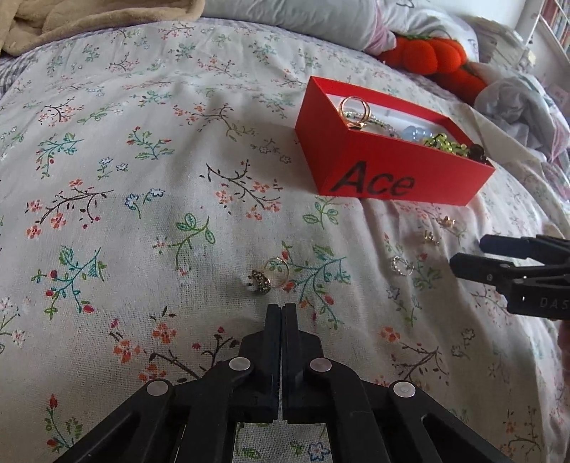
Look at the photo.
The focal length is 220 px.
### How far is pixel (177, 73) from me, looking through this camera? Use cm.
29 centimeters

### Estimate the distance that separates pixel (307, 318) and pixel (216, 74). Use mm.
357 millimeters

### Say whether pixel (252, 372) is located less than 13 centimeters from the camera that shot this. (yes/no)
yes

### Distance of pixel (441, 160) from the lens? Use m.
0.17 meters

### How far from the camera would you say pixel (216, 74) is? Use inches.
12 inches

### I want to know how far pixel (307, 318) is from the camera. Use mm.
125 millimeters

